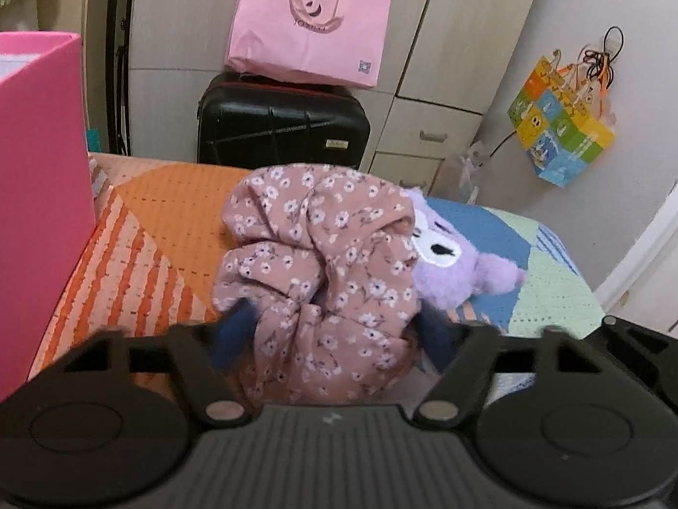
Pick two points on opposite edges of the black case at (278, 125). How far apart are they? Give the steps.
Real span ~ 34.8 cm
Edge pixels: (198, 115), (368, 137)
Span in the image = sqrt((368 - 198)**2 + (137 - 115)**2) = 171 px
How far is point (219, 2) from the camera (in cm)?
67.5
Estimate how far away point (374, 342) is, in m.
0.12
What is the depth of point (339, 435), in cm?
5.2
